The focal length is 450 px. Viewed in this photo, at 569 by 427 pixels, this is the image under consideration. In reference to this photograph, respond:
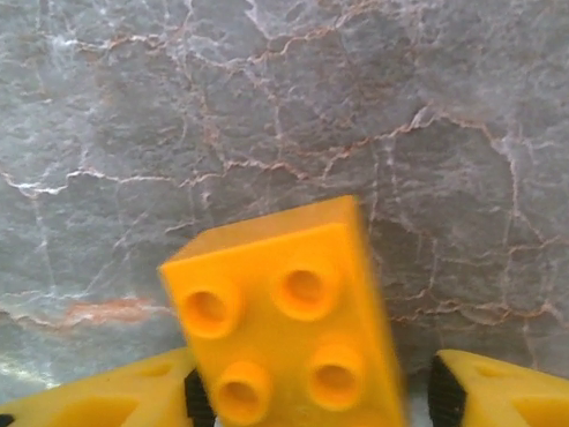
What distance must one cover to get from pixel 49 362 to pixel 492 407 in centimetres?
9.9

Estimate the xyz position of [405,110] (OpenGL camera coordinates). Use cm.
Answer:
(2.2, 1.8, -7.9)

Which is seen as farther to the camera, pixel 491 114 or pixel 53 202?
pixel 53 202

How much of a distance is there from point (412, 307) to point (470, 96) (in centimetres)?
4.2

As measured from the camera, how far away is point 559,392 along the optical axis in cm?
6.7

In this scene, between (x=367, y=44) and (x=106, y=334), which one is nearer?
(x=367, y=44)

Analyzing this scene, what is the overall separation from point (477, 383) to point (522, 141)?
1.65 inches

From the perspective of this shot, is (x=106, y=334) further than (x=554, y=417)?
Yes

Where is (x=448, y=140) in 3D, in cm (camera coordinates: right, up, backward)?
(2.9, 1.3, -7.8)

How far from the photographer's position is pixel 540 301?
0.271ft

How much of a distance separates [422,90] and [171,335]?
7.4 cm

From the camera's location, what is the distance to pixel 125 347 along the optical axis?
4.19 inches

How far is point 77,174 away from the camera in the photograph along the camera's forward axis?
9.7cm

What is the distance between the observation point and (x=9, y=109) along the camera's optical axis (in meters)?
0.096

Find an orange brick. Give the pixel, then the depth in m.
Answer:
(289, 352), 0.073 m

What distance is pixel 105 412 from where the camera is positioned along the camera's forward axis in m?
0.074

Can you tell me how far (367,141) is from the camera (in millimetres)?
82

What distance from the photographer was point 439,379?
0.086 m
